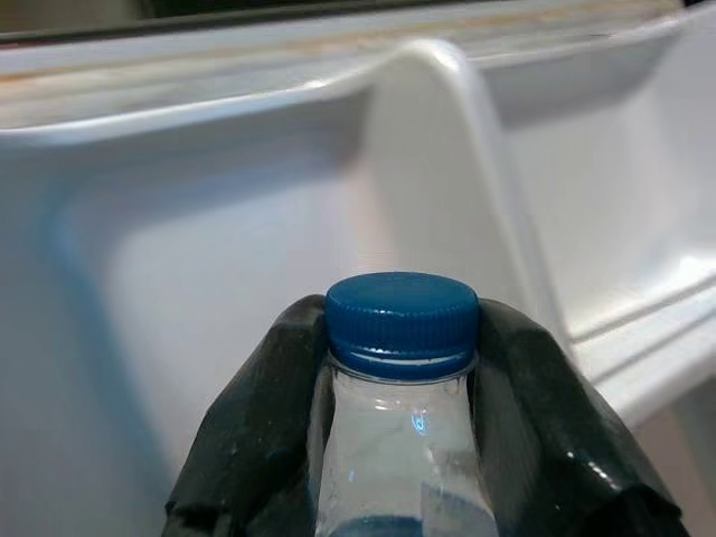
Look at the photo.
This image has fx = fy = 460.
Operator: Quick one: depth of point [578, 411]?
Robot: 6.2 cm.
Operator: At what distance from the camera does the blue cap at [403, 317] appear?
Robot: 7.7 cm.
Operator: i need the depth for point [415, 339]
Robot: 7.6 cm.
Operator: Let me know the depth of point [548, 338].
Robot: 7.9 cm.
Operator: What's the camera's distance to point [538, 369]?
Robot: 6.8 cm.
